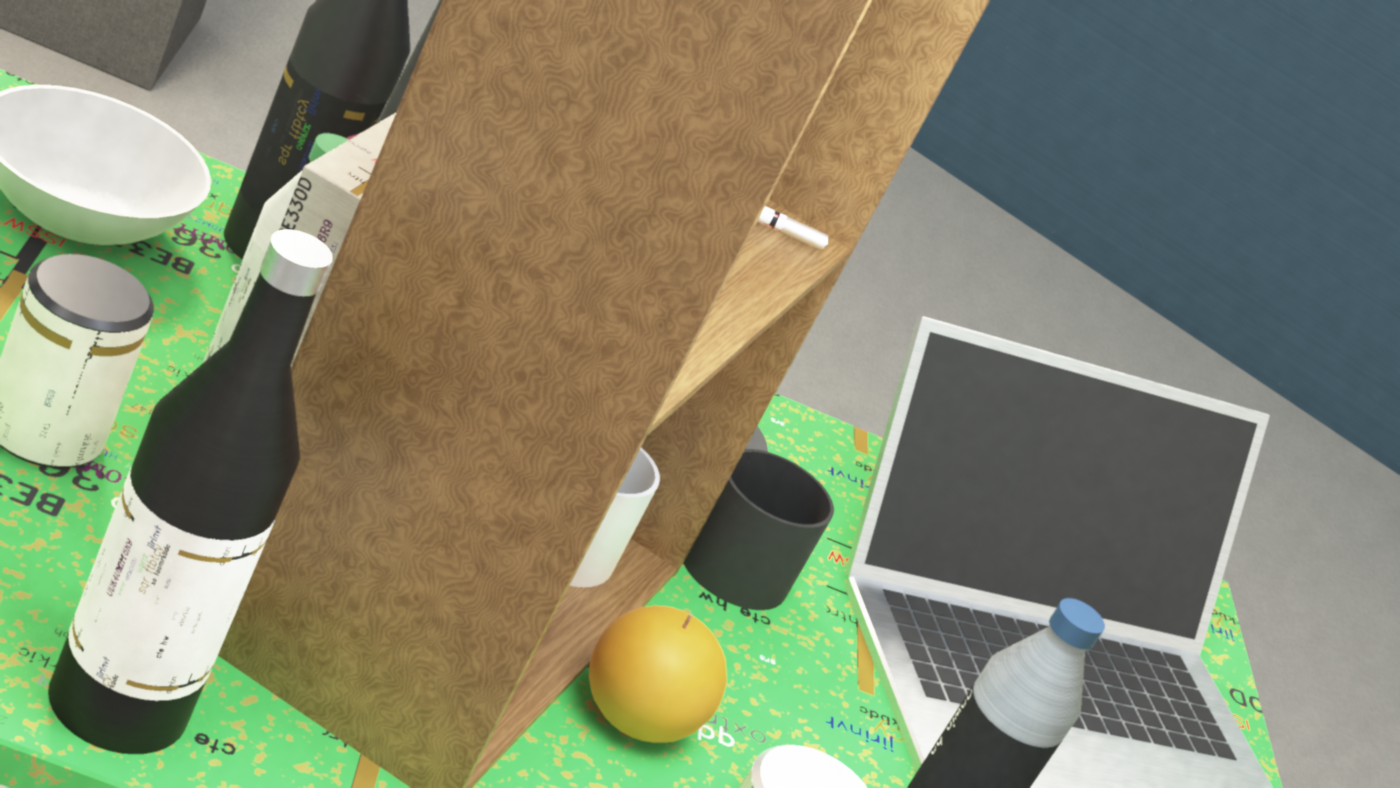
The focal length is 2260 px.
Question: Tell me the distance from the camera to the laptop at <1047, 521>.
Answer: 1.66 meters.

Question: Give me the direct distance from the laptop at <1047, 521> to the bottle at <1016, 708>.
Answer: Approximately 0.35 meters.

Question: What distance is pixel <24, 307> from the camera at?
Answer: It's 1.30 meters away.

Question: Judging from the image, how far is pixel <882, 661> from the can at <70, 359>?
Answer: Approximately 0.58 meters.

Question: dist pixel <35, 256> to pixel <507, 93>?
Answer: About 0.56 meters.

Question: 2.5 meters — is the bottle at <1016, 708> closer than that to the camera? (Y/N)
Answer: Y.

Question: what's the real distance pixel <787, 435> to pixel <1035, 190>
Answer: Looks like 3.13 meters.

